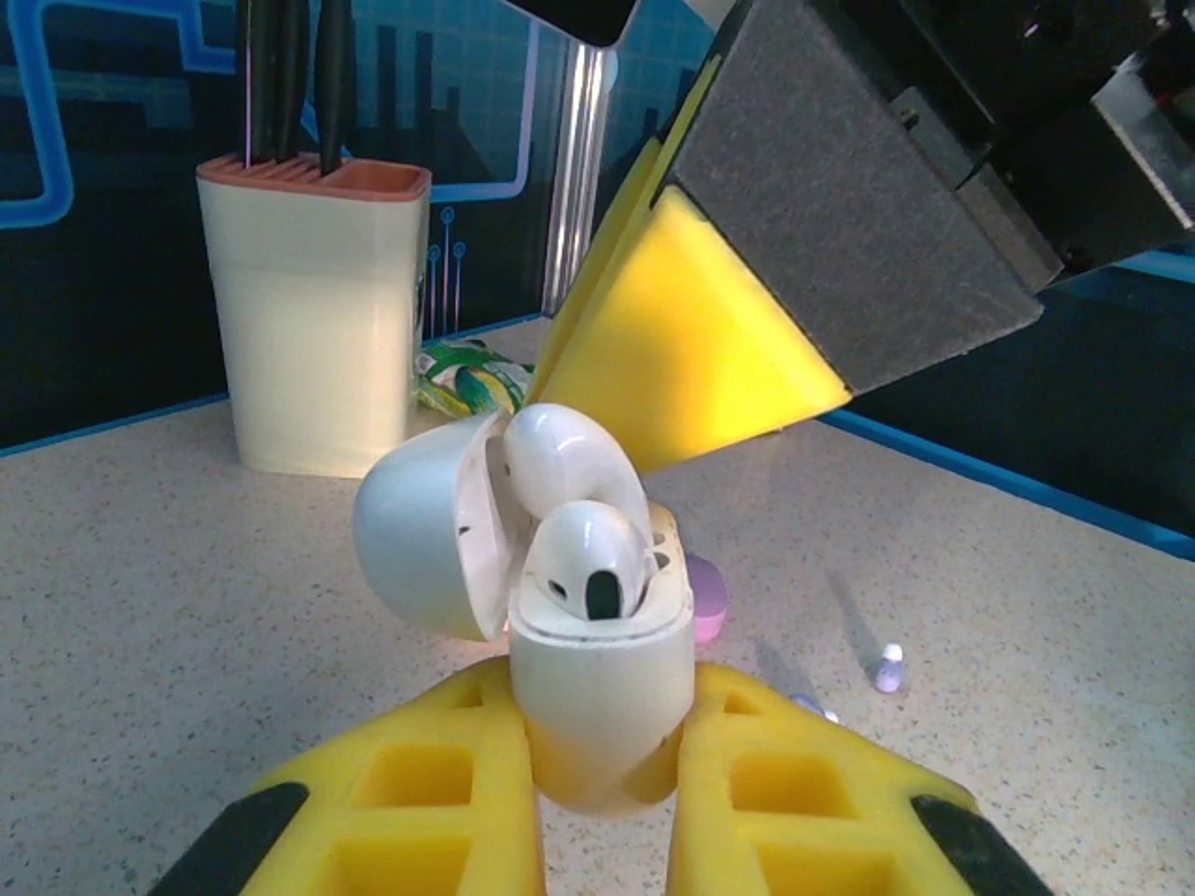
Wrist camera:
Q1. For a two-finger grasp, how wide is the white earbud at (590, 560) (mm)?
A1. Approx. 13 mm

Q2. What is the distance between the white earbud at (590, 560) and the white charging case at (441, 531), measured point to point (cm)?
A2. Approx. 1.5 cm

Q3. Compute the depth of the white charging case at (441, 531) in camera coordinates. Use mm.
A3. Approx. 69 mm

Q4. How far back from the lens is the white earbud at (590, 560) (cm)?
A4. Approx. 7.2 cm

